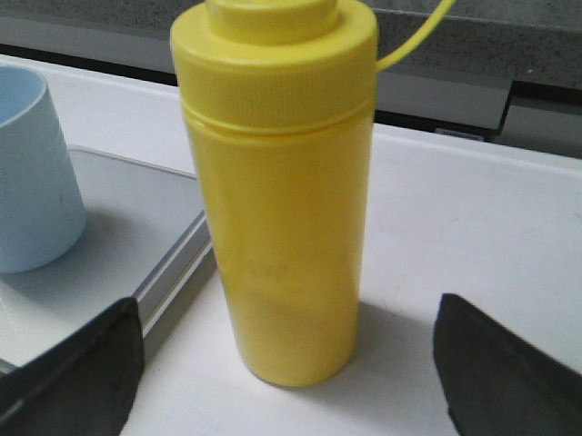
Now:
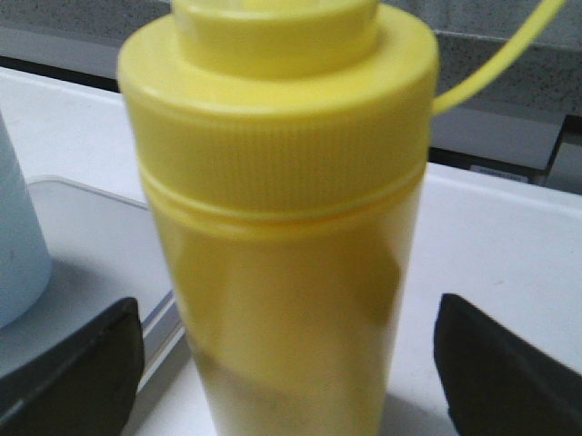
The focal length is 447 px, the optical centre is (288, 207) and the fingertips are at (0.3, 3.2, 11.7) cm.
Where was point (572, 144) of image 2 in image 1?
[519, 106]
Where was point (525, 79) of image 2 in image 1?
[475, 51]
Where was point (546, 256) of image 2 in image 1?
[495, 198]
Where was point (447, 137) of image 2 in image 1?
[414, 104]
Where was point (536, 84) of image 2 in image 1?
[485, 55]
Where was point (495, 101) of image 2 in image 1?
[452, 70]
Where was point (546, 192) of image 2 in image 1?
[497, 147]
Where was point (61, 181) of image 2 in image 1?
[90, 151]
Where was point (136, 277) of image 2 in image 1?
[158, 221]
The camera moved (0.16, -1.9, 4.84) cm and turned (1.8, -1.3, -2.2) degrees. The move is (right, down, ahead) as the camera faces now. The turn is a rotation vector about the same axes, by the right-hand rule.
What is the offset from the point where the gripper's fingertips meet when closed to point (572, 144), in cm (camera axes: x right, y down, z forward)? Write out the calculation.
Same point in image 1: (519, 106)
Lens distortion: small
Without the rotation = (519, 106) rotated by (-1.8, 1.3, 2.2) degrees = (534, 129)
Shift in x = 534 - 572 = -38 px
Pixels from centre = 534 - 288 = 246 px
Depth = (focal length · move right - pixels from centre · move ahead) / shift = (447 · 0.16 - 246 · 4.84) / (-38) = (71.52 - 1190.64) / (-38) = -1119.12 / (-38) = 29.5 cm
Right of the camera ≈ 18.6 cm
Down from the camera ≈ -4.1 cm
Offset = (right, down, depth) - fingertips = (18.6, -4.1, 29.5) - (0.3, 3.2, 11.7) = (18.3, -7.3, 17.8) cm
Would closing now pinch that exact spot? no
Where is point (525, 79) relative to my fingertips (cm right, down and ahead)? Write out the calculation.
Same point in image 1: (475, 51)
Lens distortion: small
Without the rotation = (475, 51) rotated by (-1.8, 1.3, 2.2) degrees = (491, 73)
Shift in x = 491 - 525 = -34 px
Pixels from centre = 491 - 288 = 203 px
Depth = (focal length · move right - pixels from centre · move ahead) / shift = (447 · 0.16 - 203 · 4.84) / (-34) = (71.52 - 982.52) / (-34) = -911 / (-34) = 26.8 cm
Right of the camera ≈ 14.0 cm
Down from the camera ≈ -7.6 cm
Offset = (right, down, depth) - fingertips = (14.0, -7.6, 26.8) - (0.3, 3.2, 11.7) = (13.7, -10.8, 15.1) cm
Would closing now pinch that exact spot? no
